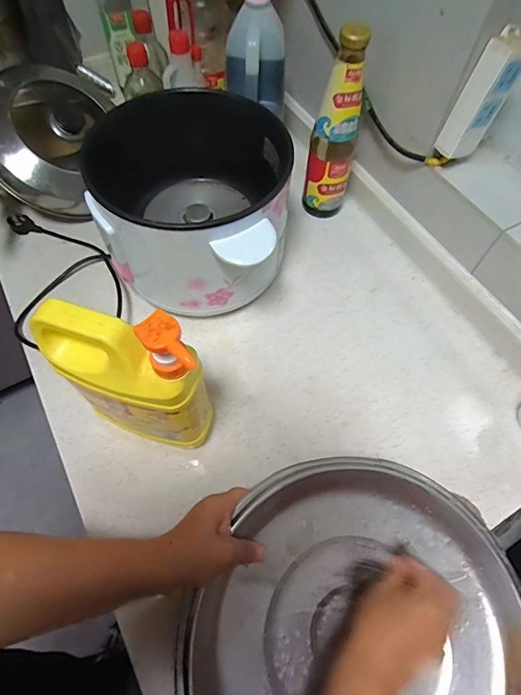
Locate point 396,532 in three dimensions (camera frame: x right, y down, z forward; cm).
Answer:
(14.7, 20.0, 43.7)

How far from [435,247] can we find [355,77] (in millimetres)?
259

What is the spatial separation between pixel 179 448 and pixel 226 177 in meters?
0.41

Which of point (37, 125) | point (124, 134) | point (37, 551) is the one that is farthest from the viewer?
point (37, 125)

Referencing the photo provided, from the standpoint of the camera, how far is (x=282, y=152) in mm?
506

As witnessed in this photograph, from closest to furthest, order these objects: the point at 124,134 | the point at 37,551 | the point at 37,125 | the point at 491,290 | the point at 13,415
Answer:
the point at 37,551 < the point at 124,134 < the point at 491,290 < the point at 37,125 < the point at 13,415

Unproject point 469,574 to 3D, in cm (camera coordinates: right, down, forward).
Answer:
(21.7, 23.6, 42.1)

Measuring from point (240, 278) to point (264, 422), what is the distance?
0.19 metres

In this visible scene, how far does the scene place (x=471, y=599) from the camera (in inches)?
16.32

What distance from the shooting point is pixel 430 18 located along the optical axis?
0.48m

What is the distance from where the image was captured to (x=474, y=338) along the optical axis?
1.951 ft

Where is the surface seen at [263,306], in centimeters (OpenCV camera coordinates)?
(0.5, -6.2, 61.0)

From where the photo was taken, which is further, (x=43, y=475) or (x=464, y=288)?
(x=43, y=475)

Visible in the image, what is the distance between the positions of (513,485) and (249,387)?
34.9cm

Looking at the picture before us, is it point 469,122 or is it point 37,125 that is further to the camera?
point 37,125

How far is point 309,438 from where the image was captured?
1.697ft

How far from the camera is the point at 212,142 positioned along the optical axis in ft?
1.91

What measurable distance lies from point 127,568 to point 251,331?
0.34 meters

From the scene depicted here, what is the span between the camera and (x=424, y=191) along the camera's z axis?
2.016 ft

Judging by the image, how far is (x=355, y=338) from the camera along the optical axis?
59.2 centimetres

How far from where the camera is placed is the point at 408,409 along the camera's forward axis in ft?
1.77

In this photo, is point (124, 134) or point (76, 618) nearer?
point (76, 618)

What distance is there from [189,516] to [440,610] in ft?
0.78
